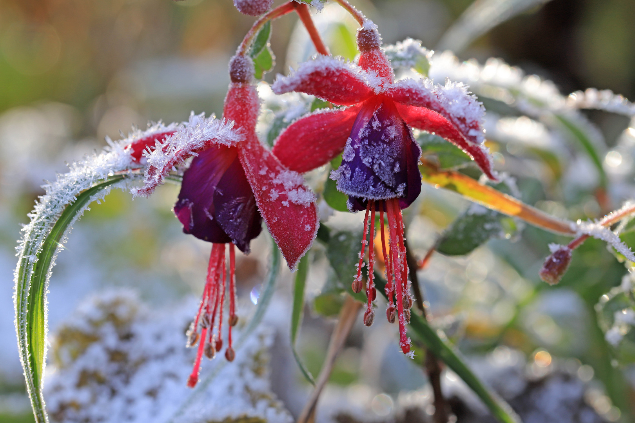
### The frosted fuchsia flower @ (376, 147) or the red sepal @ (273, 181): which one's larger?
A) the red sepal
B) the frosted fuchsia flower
B) the frosted fuchsia flower

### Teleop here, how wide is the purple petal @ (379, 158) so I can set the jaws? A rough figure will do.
14 millimetres.

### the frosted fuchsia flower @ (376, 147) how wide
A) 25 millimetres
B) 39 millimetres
B) 39 millimetres

